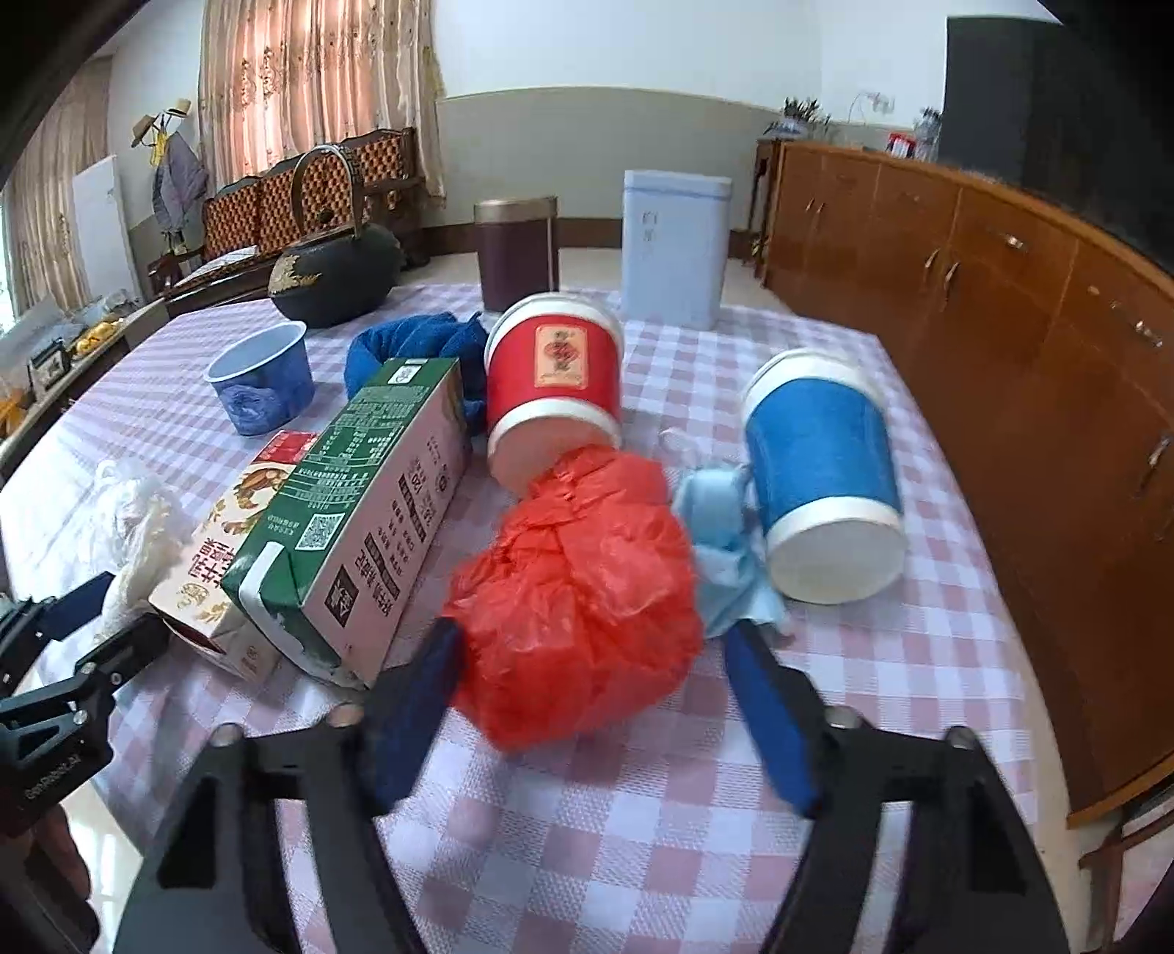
**Question:** How wide does the red plastic bag measure?
A) 0.060 m B) 0.092 m
**Answer:** A

**Question:** Which is further into the scene, the red paper cup or the red plastic bag?
A) the red paper cup B) the red plastic bag
**Answer:** A

